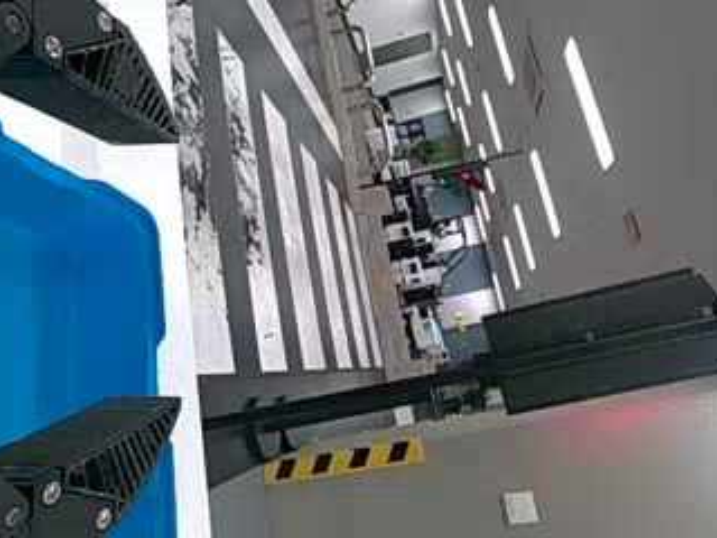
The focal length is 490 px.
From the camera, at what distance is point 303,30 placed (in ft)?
21.41

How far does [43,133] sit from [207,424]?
1473mm

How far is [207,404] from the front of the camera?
205.0 centimetres

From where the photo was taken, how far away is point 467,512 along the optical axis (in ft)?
7.15

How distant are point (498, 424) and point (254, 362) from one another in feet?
4.22

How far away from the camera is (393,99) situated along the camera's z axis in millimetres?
9033

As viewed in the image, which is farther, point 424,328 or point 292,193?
point 424,328

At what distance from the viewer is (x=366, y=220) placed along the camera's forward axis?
7.67 metres

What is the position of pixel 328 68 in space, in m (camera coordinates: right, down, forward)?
(-0.463, -3.049, 7.350)

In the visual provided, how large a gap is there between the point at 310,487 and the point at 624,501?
1.39m

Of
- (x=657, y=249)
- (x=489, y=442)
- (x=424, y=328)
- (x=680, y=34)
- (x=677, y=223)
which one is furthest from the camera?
(x=424, y=328)

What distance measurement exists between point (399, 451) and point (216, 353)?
975 mm

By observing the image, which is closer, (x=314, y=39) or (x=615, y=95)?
(x=615, y=95)

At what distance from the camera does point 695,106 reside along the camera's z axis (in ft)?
9.48

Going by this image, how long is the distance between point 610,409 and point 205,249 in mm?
2002

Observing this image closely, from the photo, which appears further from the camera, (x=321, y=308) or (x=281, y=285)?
(x=321, y=308)

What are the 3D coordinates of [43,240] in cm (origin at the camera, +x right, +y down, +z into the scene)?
(-26.3, -2.3, 40.0)

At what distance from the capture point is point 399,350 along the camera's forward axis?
7.43m

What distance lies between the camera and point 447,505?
7.227ft

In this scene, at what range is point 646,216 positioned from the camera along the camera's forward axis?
3.85 m

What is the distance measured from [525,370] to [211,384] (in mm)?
1322

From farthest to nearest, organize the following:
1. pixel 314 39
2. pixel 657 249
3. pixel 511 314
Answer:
1. pixel 314 39
2. pixel 657 249
3. pixel 511 314

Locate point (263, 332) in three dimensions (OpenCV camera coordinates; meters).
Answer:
(-0.555, 0.371, 2.827)
